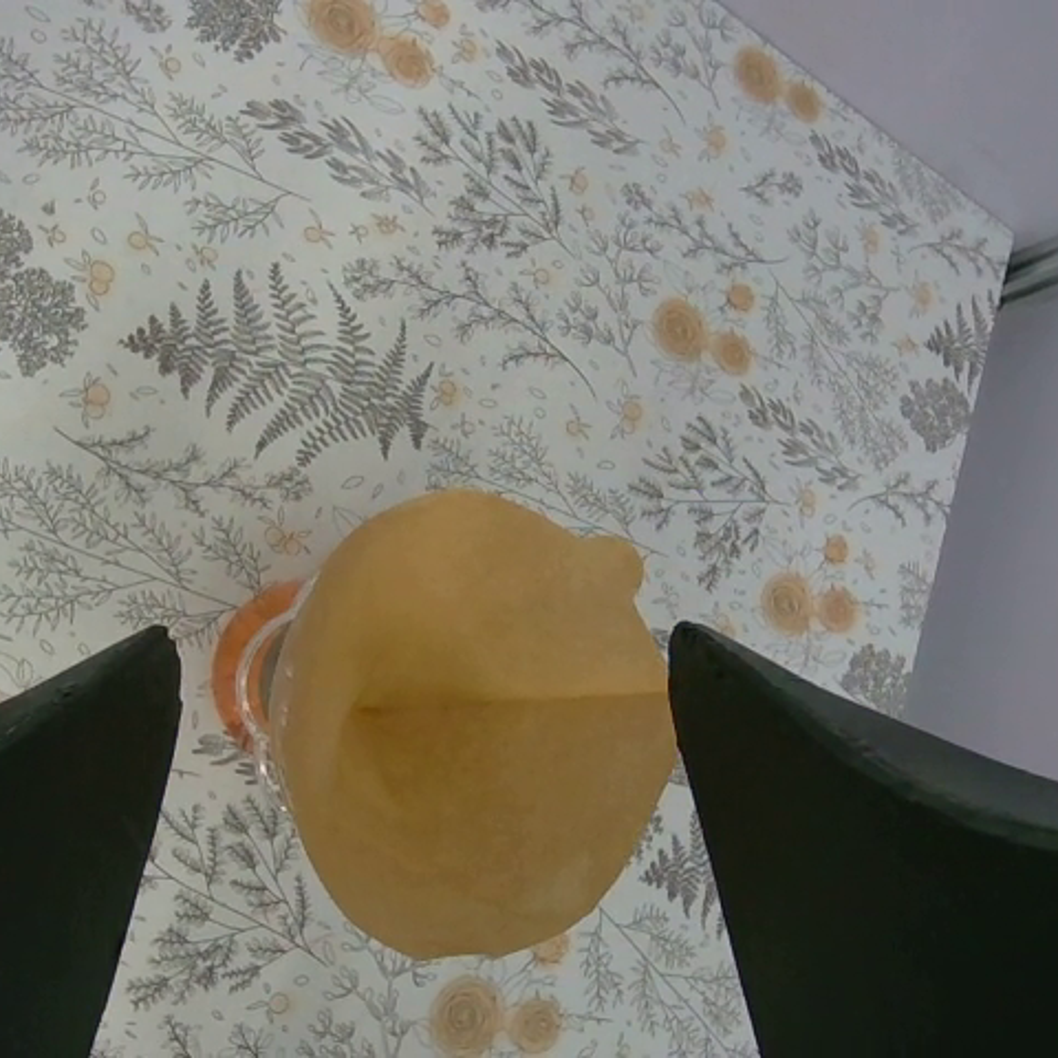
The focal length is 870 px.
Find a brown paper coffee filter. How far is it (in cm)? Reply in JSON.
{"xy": [477, 739], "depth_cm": 26.1}
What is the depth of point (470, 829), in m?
0.237
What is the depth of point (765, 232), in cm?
56.4
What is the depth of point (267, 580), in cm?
42.1
